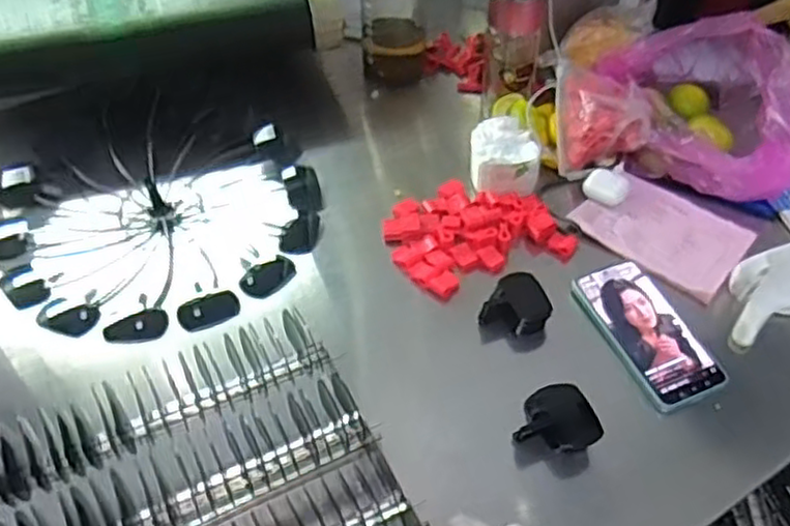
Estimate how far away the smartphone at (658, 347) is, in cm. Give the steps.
Edge pixels: (598, 270), (698, 400)
True size parallel to the image plane ~ 15.7 cm
Size in the image = sqrt((698 - 598)**2 + (400 - 270)**2) = 164 px
Focal length ~ 730 px
Distance from the camera = focal length * true size / size in the image = 730 * 15.7 / 164 = 69.9 cm
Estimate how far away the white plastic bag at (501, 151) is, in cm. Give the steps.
Edge pixels: (504, 116), (504, 193)
True size parallel to the image plane ~ 8.7 cm
Size in the image = 193 - 116 = 77 px
Distance from the camera = focal length * true size / size in the image = 730 * 8.7 / 77 = 82.5 cm
